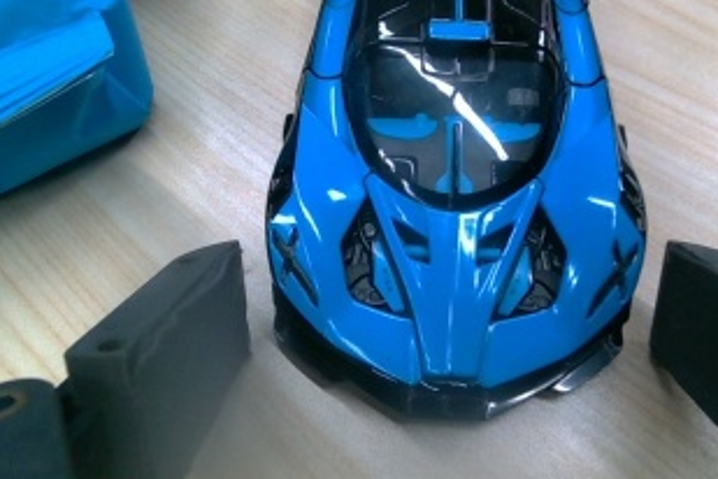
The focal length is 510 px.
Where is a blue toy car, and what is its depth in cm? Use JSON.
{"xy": [456, 212], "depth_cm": 8.1}
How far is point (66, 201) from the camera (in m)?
0.118
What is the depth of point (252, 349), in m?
0.102
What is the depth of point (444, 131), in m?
0.086
